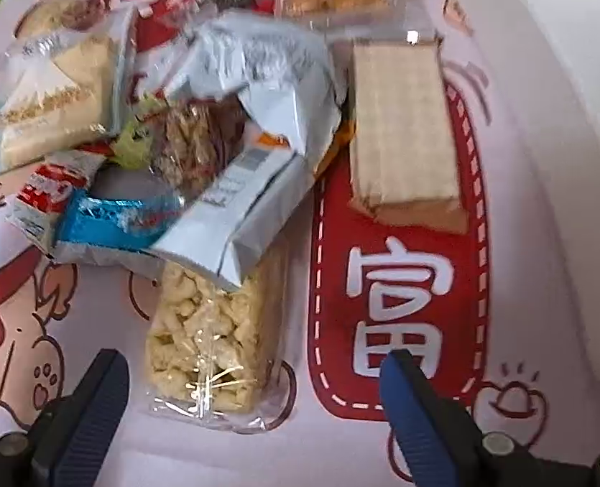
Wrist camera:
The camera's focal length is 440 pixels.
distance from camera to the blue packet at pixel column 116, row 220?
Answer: about 23.7cm
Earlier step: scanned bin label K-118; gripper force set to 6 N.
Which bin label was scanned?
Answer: K-118
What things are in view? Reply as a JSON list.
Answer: ["clear packet of pale yellow puffed snack", "silver packets", "blue packet", "red and white packet", "pale rectangular block-shaped pack", "other packaged snacks", "printed pink cloth or mat", "gripper fingers"]
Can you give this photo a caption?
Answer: A robot gripper reaches over assorted packaged snacks on a pink printed surface.
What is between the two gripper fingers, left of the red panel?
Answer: It is a clear plastic packet of pale yellow, lumpy puffed snack pieces.
